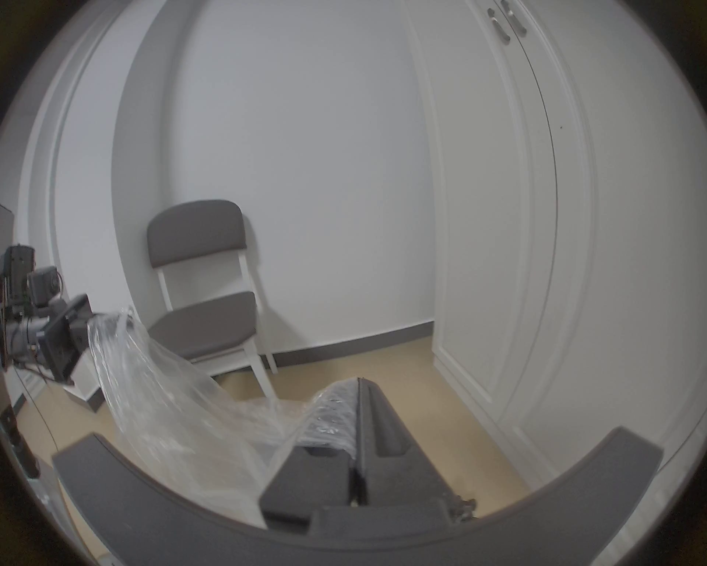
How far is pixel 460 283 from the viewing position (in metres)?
0.521

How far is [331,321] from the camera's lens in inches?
33.84

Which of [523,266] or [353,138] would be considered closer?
[523,266]

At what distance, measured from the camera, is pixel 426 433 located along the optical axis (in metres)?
0.492

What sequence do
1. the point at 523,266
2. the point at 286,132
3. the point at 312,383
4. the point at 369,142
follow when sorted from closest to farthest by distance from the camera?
the point at 523,266
the point at 286,132
the point at 369,142
the point at 312,383

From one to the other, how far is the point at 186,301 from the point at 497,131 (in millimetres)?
1199

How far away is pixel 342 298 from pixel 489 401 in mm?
663

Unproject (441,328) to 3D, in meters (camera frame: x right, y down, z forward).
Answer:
(0.330, 0.166, 0.666)

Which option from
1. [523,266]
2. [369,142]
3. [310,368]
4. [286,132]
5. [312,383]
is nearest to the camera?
[523,266]

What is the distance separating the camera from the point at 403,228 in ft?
2.606

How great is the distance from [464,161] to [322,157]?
0.509m

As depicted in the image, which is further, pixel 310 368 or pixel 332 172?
pixel 310 368

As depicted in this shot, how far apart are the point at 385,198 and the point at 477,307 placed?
54.2cm

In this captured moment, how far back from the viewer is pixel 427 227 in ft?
2.668

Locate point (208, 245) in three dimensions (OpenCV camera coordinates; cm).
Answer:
(-52.1, -13.8, 57.4)

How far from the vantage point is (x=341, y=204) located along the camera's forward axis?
2.354 ft

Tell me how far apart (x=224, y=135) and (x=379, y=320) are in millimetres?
1060

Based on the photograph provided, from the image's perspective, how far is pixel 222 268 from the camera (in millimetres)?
689

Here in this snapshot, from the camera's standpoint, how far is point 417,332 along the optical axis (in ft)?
3.178

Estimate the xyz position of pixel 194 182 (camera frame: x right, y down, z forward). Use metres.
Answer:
(-0.640, -0.409, 0.571)

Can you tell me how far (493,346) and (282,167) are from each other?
0.902 metres

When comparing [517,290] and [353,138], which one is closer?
[517,290]

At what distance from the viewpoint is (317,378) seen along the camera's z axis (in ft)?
2.606
